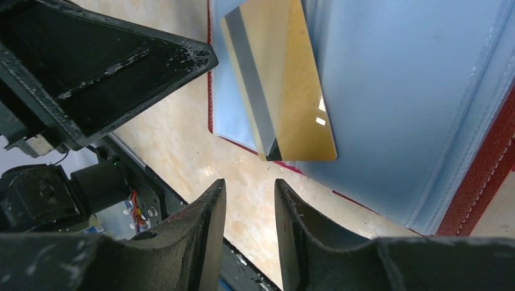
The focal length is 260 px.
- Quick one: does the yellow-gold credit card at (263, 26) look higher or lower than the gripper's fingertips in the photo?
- Higher.
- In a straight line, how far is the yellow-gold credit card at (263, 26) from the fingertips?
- 0.082 meters.
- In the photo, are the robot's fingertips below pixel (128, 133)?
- Yes.
